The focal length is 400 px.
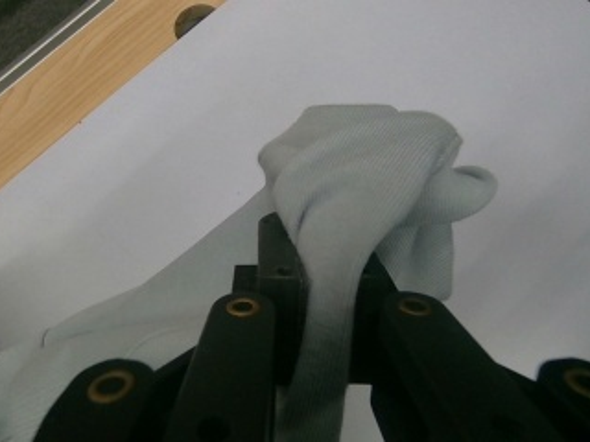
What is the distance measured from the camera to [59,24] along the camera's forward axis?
1.035m

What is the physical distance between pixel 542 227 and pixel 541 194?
26 millimetres

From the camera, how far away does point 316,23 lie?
14.05 inches

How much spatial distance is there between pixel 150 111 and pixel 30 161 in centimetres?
12.7

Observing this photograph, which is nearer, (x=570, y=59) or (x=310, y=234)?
(x=310, y=234)

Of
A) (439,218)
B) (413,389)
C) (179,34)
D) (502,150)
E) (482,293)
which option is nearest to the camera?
(413,389)

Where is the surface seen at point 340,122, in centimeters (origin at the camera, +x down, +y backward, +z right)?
(-3.0, -12.2, 1.3)

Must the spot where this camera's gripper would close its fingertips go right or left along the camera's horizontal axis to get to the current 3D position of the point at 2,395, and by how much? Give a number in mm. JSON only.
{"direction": "left", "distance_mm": 165}

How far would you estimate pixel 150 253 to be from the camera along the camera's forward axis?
0.317m

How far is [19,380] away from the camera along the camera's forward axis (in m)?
0.215

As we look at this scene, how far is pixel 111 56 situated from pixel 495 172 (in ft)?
1.178

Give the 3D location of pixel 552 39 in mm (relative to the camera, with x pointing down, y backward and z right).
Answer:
(-151, -350, 213)

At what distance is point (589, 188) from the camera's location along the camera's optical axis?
32.3cm

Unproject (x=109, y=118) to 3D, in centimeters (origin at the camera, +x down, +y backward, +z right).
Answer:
(-9.1, -34.1, -16.4)

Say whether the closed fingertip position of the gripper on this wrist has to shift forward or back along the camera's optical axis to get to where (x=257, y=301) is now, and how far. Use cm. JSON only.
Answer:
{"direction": "back", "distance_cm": 3.7}

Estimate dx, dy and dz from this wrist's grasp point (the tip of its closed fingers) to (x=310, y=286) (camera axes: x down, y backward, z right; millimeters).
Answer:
(7, 27, 3)

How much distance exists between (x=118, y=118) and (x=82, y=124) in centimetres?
3.4

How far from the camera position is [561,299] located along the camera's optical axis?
30.5 cm

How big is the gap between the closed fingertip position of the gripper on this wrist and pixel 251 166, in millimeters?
227

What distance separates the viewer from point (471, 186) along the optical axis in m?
0.122

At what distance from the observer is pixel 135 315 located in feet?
0.805

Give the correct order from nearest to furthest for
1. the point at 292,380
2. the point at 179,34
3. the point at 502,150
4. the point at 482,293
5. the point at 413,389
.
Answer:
the point at 413,389 < the point at 292,380 < the point at 482,293 < the point at 502,150 < the point at 179,34

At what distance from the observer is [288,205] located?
105mm

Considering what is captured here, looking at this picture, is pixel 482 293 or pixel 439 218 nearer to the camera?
pixel 439 218

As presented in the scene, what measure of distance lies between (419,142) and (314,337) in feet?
0.186

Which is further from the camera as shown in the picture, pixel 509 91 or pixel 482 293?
pixel 509 91

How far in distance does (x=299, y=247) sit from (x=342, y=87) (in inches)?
11.01
